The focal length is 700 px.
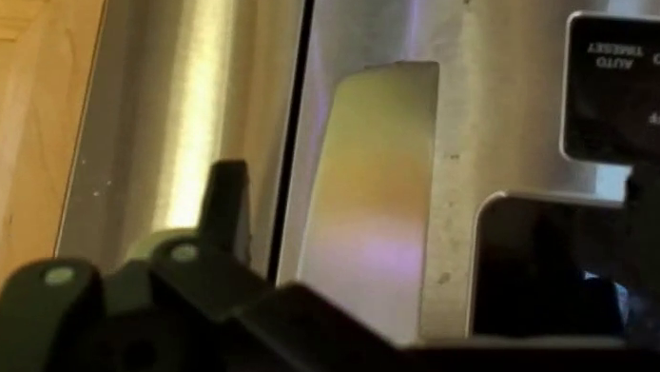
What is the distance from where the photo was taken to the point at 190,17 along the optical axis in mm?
239

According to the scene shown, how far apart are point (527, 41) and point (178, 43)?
11.7 centimetres

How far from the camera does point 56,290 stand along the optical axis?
0.340 ft

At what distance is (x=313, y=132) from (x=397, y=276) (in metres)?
0.06

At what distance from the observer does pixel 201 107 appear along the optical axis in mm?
235

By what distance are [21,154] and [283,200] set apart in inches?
6.37

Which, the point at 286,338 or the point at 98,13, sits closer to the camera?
the point at 286,338

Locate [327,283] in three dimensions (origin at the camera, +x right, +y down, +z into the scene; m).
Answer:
(-0.001, 0.027, 0.195)

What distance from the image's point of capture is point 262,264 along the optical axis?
22.1cm

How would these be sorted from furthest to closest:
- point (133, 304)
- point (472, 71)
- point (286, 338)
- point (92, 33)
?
point (92, 33)
point (472, 71)
point (133, 304)
point (286, 338)

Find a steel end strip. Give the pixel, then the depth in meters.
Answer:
(172, 99), 0.237 meters

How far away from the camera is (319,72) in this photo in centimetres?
22.8

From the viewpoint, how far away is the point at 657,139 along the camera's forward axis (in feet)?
0.70

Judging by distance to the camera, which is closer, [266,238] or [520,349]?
[520,349]

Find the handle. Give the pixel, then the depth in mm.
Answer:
(374,193), 203 mm

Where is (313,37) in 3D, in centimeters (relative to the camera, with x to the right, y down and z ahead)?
(-0.6, -5.0, 23.1)

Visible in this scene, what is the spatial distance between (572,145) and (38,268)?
0.16m

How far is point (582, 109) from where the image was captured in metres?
0.22

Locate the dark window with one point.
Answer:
(544,271)

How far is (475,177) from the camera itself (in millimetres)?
215
